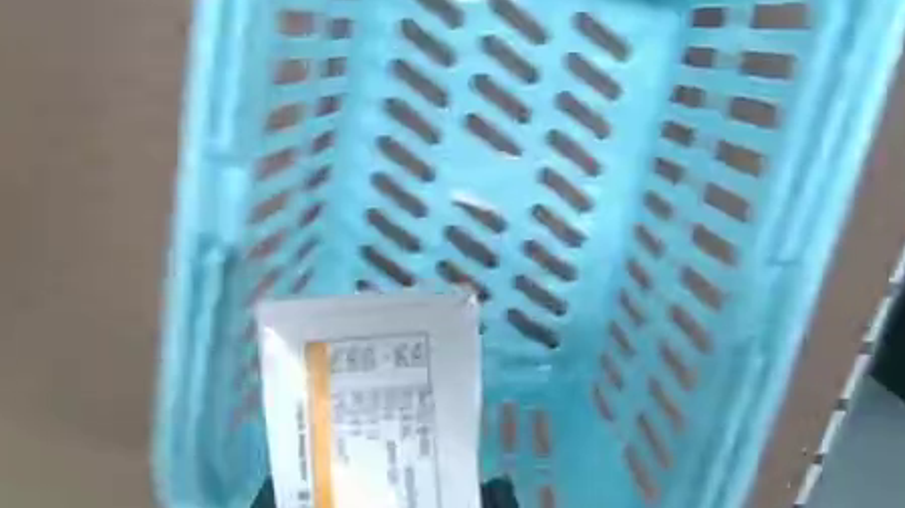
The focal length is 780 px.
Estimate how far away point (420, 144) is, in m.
0.449
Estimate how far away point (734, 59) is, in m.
0.341
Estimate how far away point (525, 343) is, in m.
0.481
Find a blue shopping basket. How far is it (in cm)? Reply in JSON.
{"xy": [539, 182], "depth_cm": 45.3}
